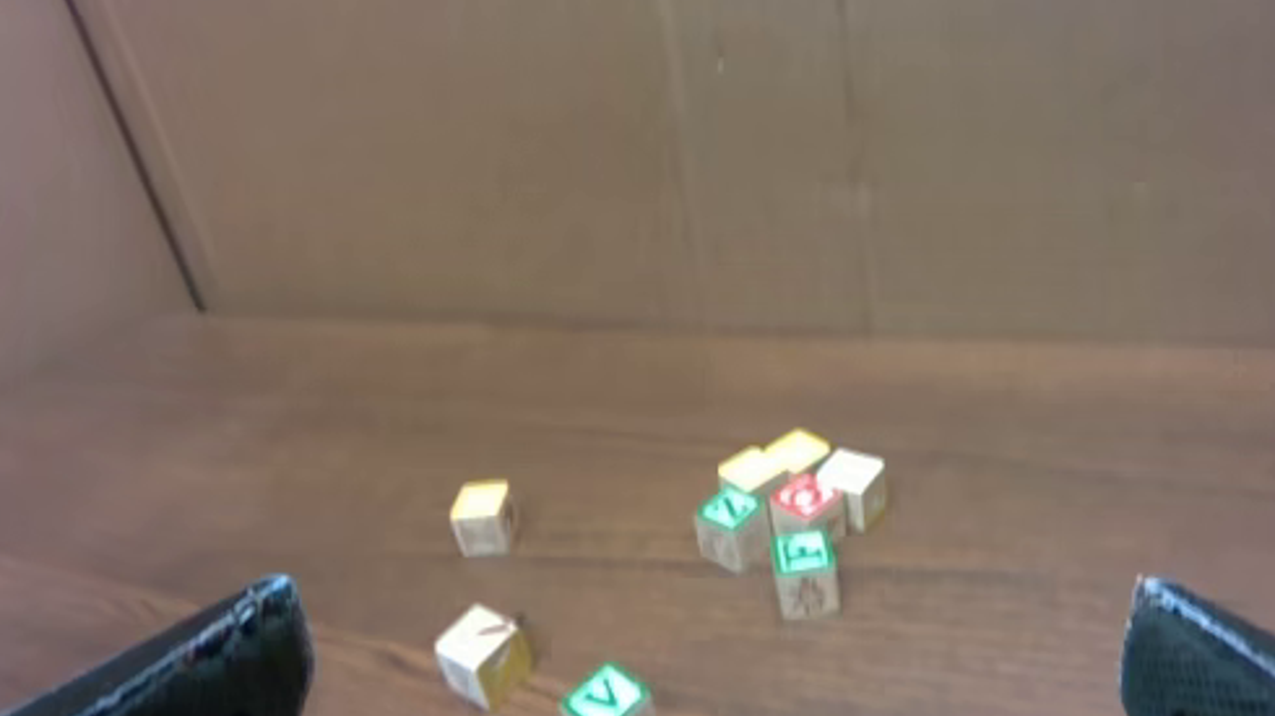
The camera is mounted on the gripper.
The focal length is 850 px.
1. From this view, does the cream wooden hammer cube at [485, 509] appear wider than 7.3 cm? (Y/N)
N
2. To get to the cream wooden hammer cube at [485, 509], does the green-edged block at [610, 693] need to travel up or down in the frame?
up
